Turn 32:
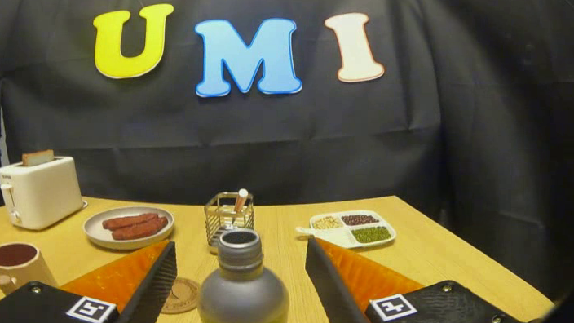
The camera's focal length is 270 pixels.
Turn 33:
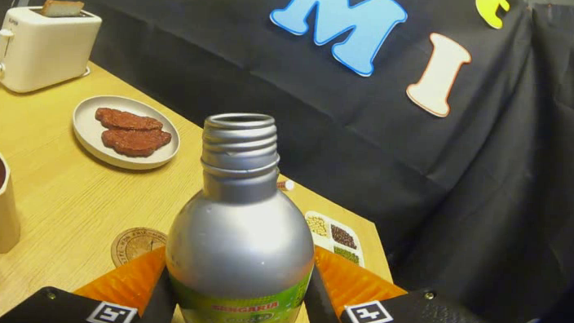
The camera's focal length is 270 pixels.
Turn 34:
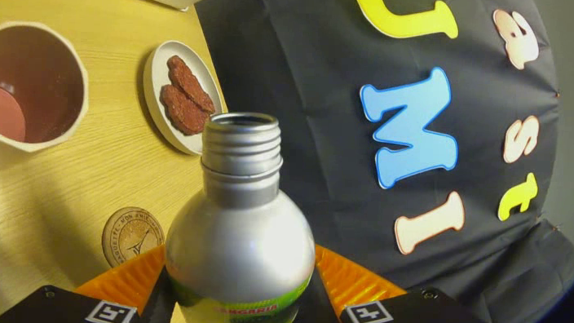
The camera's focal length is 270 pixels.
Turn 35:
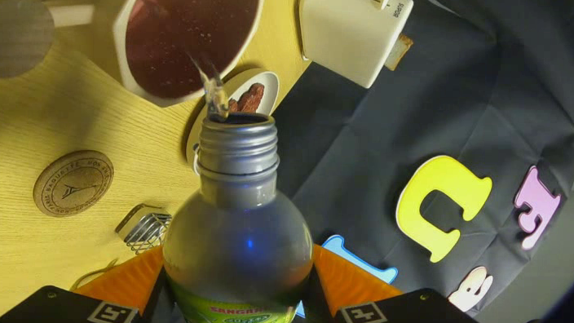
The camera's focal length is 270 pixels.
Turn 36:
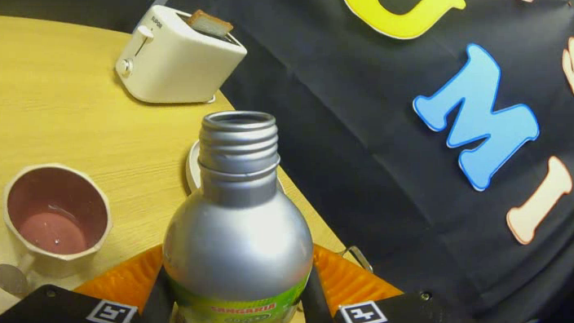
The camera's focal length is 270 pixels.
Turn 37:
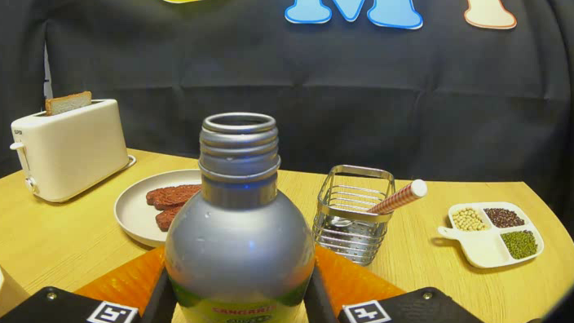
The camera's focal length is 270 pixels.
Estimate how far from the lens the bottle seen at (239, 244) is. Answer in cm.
approximately 8.9 cm
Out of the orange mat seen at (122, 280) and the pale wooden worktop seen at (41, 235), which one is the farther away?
the pale wooden worktop
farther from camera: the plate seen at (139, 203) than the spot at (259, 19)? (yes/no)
no
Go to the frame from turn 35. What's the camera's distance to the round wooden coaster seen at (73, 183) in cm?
approximately 19.0 cm
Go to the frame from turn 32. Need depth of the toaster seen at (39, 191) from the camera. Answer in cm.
approximately 39.4 cm
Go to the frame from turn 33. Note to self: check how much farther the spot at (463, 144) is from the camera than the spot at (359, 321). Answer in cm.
approximately 66.2 cm
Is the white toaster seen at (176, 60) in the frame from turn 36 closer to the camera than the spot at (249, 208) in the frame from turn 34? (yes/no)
no
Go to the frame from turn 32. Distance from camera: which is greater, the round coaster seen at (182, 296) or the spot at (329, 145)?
the spot at (329, 145)
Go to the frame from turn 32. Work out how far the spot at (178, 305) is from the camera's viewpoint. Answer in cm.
approximately 25.6 cm
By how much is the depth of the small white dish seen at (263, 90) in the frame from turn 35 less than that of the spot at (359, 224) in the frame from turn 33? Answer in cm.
19.7 cm
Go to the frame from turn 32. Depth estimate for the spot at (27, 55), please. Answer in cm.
approximately 61.7 cm
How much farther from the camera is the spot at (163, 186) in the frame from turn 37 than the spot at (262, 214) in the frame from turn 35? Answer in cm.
30.8 cm
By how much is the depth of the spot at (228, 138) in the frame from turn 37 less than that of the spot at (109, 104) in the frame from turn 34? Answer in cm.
17.6 cm
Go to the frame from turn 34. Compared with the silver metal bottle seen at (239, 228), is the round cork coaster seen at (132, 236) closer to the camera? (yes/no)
no
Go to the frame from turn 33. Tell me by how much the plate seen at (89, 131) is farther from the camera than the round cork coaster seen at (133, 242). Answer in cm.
approximately 10.6 cm
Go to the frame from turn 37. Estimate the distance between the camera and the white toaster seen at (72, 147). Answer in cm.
approximately 34.2 cm
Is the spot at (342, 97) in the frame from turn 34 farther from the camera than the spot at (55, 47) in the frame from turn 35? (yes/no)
yes
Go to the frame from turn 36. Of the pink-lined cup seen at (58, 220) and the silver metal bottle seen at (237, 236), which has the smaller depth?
the silver metal bottle
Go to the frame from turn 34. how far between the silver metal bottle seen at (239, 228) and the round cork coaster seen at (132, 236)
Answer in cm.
approximately 20.8 cm
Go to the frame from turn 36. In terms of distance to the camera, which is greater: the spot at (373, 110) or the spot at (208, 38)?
the spot at (373, 110)
